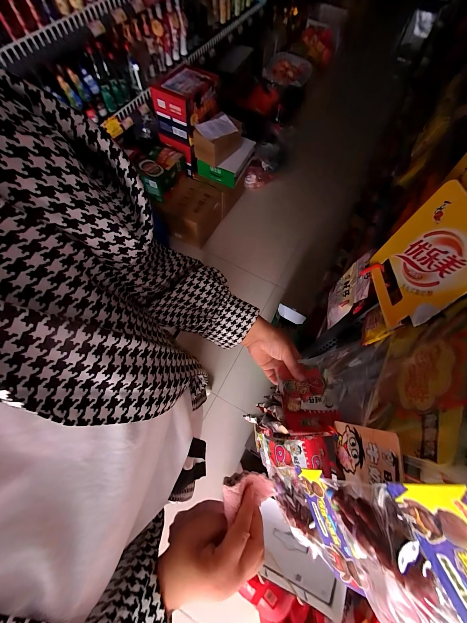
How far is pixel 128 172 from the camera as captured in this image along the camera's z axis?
21.0cm

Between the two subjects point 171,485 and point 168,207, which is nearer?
point 171,485

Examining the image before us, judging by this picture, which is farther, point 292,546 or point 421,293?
point 292,546

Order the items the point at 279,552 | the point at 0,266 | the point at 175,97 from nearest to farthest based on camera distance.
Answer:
the point at 0,266 < the point at 279,552 < the point at 175,97

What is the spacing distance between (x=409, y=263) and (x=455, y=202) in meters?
0.086

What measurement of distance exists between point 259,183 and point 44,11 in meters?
1.432

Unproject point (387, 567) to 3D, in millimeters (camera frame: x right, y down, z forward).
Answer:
(115, 192, 180)

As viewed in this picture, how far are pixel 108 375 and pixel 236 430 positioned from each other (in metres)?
1.312

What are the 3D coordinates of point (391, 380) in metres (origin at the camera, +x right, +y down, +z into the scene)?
(0.217, 0.095, 0.330)

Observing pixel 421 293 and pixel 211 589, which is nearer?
pixel 211 589

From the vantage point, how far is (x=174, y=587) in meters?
0.254

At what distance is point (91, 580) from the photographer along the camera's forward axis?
0.177m

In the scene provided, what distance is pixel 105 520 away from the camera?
7.34 inches

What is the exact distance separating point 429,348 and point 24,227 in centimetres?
39.7

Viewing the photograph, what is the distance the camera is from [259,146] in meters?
1.696

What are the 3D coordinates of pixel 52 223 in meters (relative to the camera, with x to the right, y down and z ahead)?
(-0.118, -0.057, 0.156)

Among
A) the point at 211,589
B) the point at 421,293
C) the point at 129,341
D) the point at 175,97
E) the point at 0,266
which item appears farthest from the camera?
the point at 175,97

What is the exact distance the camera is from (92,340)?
16.6 centimetres

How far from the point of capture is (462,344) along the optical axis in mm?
239

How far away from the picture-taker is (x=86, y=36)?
3.872 feet

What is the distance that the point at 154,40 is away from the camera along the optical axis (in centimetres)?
143.2

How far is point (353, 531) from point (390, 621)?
0.070 meters

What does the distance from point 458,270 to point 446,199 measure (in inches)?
4.16
